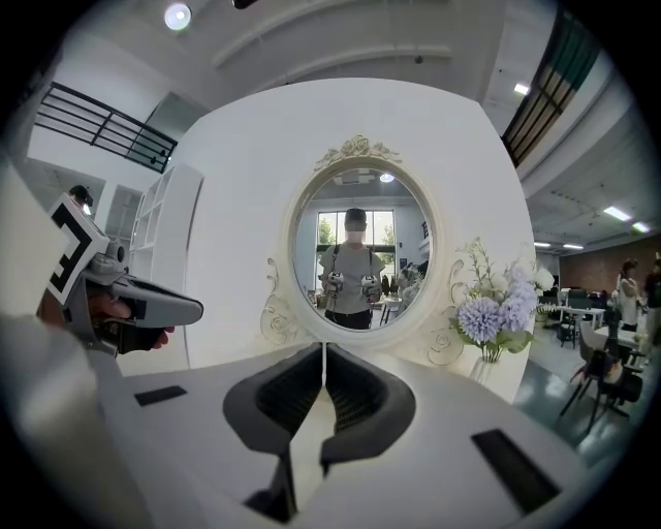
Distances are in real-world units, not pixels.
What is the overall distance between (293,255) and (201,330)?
0.842 meters

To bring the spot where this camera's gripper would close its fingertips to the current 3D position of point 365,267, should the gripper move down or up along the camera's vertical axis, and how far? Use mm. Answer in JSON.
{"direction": "up", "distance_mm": 55}

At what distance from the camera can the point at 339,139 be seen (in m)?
0.497

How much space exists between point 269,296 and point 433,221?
0.580 meters

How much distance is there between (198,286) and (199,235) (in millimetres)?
345

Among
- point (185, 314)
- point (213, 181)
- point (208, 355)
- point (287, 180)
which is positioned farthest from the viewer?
point (213, 181)

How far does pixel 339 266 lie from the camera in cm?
50.6

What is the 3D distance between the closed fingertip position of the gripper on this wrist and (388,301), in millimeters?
398

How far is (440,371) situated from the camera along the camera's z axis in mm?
342

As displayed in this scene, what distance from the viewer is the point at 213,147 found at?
3.179ft

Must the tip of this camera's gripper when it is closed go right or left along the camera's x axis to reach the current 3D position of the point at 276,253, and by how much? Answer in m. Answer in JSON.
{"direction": "left", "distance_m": 0.166}

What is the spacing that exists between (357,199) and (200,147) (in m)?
1.813

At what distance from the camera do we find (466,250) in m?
0.358

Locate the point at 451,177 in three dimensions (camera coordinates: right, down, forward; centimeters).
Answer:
(40.5, -29.3, 38.3)

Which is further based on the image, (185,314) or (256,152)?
(256,152)

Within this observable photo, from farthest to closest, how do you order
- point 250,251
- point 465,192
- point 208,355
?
1. point 208,355
2. point 250,251
3. point 465,192

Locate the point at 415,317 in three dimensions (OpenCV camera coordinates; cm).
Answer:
(24.3, 13.6, 38.2)

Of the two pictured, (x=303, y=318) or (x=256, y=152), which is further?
(x=256, y=152)

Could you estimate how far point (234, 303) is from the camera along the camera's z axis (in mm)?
702

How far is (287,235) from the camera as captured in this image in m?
0.516

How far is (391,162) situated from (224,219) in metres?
0.875

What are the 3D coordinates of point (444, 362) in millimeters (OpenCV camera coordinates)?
(337, 269, 343)

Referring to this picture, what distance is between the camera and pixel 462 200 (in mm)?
370

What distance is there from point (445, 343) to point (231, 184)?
1.210m

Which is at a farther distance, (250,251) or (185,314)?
(250,251)

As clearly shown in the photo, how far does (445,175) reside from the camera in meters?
0.388

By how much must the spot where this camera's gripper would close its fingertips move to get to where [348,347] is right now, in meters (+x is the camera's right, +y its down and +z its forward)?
(0.071, 0.179, 0.316)
